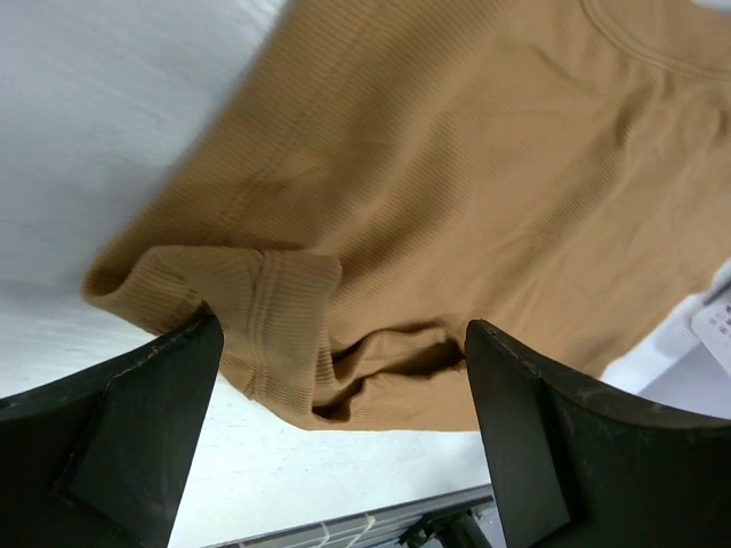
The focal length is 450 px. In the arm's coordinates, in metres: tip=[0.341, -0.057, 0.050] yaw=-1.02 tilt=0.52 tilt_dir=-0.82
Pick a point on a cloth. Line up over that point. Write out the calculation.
Cloth: at (419, 168)
Spot straight below the gripper: (332, 316)
Gap right in the image ≈ 0.049 m
Gap up in the image ≈ 0.030 m
Image right, in the arm's axes = (cos(yaw), sin(yaw)) = (cos(-1.02), sin(-1.02)) = (0.523, -0.852)
Image up, in the arm's axes = (-sin(yaw), cos(yaw)) = (0.852, 0.523)
Move = gap right × image right + gap up × image up = 0.049 × (0.523, -0.852) + 0.030 × (0.852, 0.523) = (0.051, -0.026) m
Target = tip + move = (0.341, -0.057) + (0.051, -0.026) = (0.392, -0.083) m
Length of the move = √(0.051² + (-0.026)²) = 0.057 m
Lined up to begin with (within 0.02 m)? 0.057 ≥ 0.02, so no
